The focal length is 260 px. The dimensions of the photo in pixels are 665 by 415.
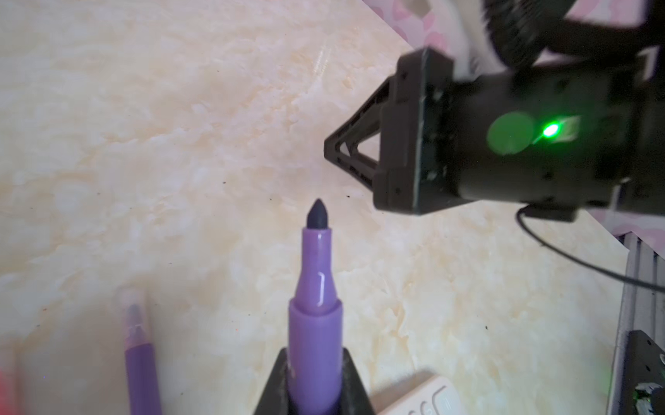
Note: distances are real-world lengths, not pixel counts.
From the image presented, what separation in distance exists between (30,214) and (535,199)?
309 mm

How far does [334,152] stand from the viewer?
200 mm

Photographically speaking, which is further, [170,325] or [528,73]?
[170,325]

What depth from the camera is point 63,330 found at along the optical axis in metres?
0.150

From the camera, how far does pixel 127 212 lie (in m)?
0.198

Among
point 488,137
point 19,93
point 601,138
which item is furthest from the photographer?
point 19,93

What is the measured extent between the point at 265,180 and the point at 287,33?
0.911ft

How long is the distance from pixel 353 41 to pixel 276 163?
0.321 meters

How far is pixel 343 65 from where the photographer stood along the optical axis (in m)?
0.426

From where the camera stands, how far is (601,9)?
42.5cm

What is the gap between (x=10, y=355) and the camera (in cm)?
13.6

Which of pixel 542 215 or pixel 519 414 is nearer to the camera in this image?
pixel 542 215

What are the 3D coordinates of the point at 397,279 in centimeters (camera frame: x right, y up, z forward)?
(6.3, -6.7, 26.4)

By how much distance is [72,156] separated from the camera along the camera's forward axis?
20.3 cm

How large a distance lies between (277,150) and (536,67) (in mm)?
228

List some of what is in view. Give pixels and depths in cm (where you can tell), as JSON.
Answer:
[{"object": "held pen", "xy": [315, 289]}, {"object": "tabletop", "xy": [112, 144], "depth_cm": 22.1}]

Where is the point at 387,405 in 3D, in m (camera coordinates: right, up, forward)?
(0.042, -0.145, 0.203)

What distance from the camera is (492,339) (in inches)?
10.71
